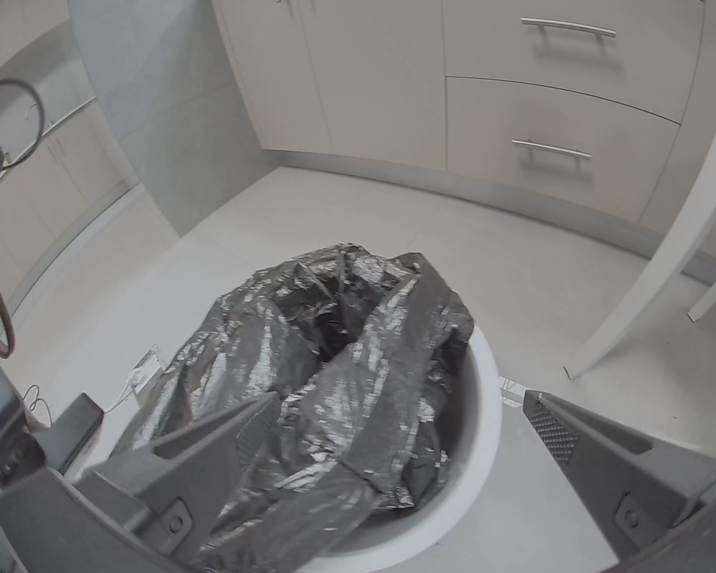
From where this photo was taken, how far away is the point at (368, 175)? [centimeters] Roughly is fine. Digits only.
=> 83
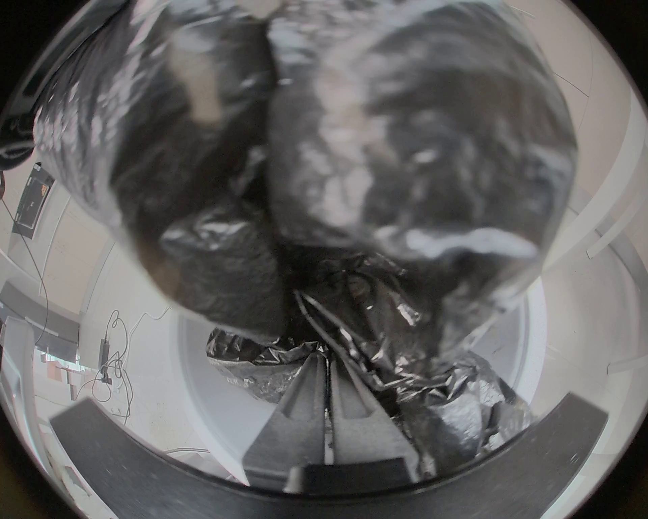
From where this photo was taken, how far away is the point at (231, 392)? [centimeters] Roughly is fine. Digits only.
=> 28
